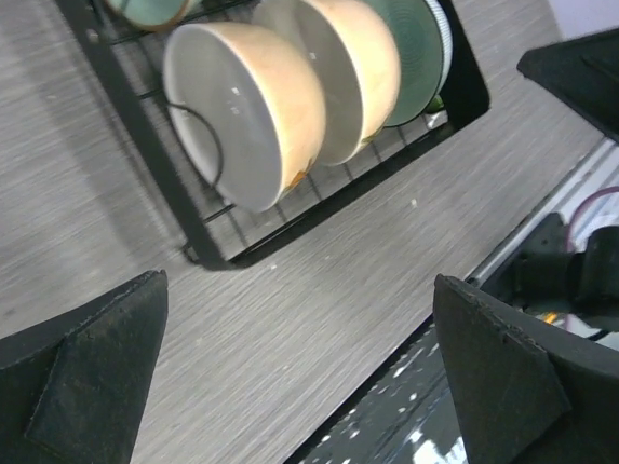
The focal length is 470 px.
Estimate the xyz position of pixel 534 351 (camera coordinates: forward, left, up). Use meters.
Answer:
(0.083, -0.040, -0.021)

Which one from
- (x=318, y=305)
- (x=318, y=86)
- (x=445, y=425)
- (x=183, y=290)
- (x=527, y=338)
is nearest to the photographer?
(x=527, y=338)

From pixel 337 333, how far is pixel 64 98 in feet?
0.865

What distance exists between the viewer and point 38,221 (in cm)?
28.1

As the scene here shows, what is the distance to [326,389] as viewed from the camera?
0.378 m

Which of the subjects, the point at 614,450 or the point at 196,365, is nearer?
the point at 614,450

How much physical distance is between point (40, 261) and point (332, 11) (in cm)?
22.6

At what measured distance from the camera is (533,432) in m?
0.083

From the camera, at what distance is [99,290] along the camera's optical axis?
0.297 m

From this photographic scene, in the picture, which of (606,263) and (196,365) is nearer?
(196,365)

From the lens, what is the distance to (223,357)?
335mm

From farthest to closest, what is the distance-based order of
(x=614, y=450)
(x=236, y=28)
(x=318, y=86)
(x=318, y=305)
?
(x=318, y=305) → (x=318, y=86) → (x=236, y=28) → (x=614, y=450)

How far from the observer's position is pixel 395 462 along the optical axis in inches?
15.96

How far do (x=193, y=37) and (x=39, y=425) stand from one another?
0.224 metres

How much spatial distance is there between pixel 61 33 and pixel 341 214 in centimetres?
24.1

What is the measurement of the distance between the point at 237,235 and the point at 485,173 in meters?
0.292

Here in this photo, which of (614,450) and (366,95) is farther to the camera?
(366,95)

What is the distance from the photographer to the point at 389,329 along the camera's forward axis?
1.363ft

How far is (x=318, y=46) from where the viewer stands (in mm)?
278

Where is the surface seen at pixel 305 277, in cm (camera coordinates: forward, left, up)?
(37.5, 0.4, -3.7)

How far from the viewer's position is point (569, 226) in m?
0.559

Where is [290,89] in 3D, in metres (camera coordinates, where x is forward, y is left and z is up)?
(0.243, 0.010, 0.075)

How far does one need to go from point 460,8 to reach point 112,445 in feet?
1.735
